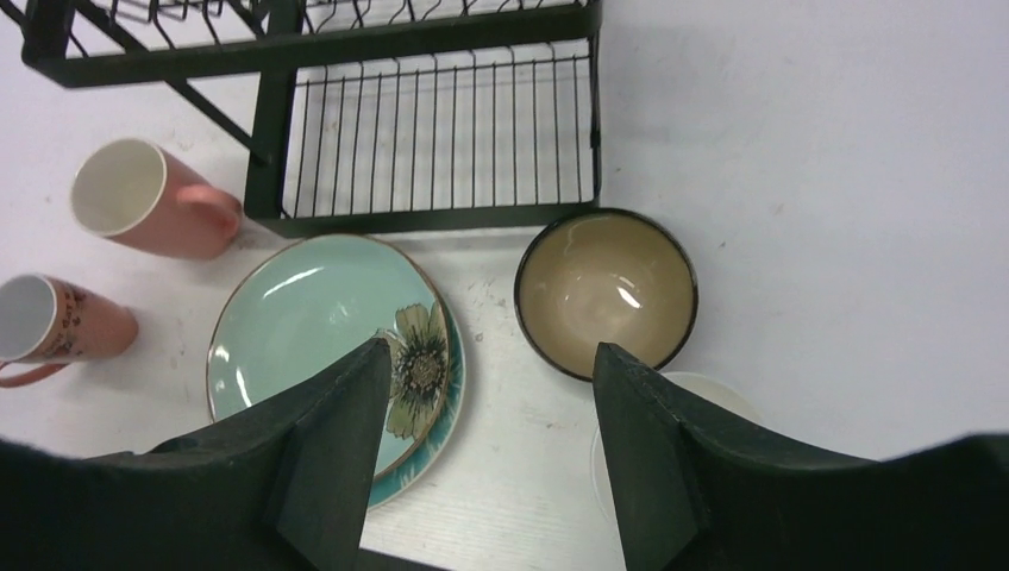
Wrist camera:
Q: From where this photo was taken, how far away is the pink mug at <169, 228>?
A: 40.0cm
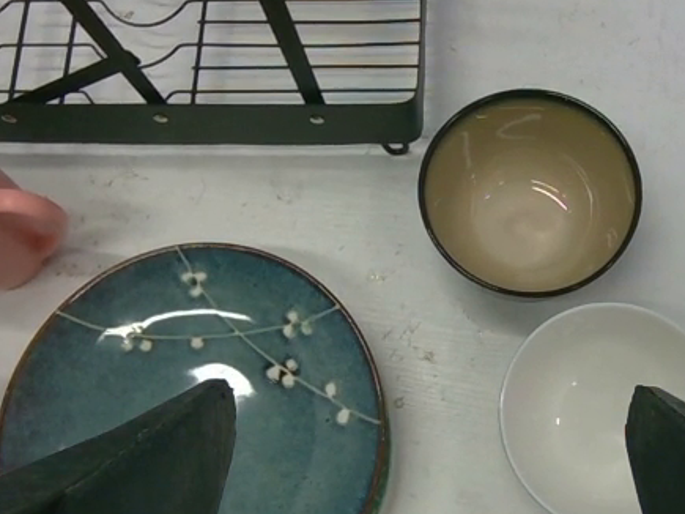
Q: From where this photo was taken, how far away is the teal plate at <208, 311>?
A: 39.3cm
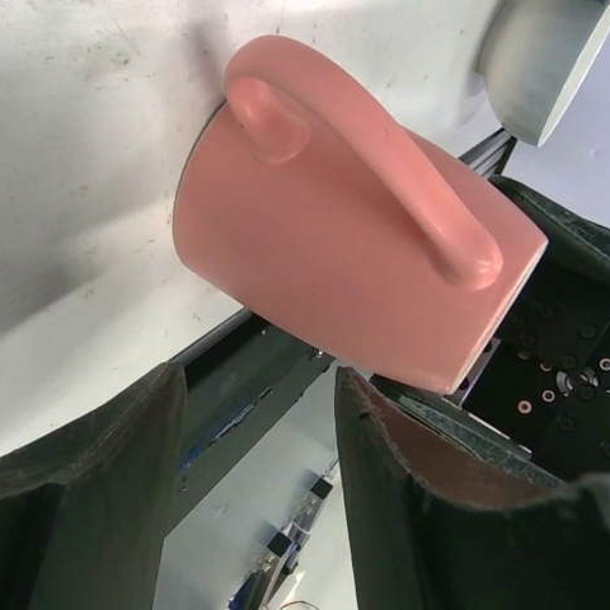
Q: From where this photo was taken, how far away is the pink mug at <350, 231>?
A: 15.5cm
